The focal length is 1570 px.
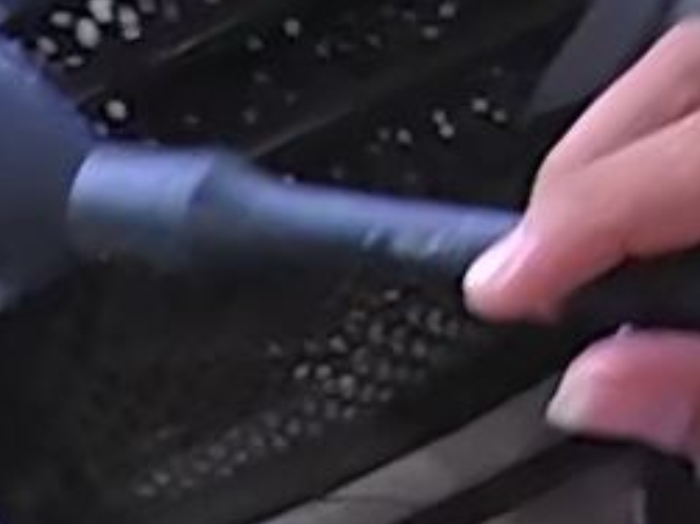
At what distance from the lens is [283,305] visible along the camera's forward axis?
3.017 ft

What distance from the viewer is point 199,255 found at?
30.4 centimetres

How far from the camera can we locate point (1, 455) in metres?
0.869

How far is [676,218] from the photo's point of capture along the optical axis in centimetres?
24.7

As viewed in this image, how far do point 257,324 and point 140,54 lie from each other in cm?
17.2

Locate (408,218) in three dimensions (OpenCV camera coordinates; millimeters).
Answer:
(11, -8, 287)

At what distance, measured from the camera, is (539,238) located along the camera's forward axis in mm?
254

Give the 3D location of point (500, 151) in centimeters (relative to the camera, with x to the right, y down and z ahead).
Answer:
(8.2, -6.0, 86.2)

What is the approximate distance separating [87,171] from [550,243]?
4.15 inches

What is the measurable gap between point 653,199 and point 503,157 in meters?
0.624

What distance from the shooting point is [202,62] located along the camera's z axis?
2.939ft

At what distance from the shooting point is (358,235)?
0.951ft

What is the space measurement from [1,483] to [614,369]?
675mm

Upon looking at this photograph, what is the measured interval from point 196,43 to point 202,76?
20mm

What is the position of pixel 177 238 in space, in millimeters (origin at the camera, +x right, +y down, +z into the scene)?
(-34, -5, 305)

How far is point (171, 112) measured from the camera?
2.942ft

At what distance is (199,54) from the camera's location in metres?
0.898
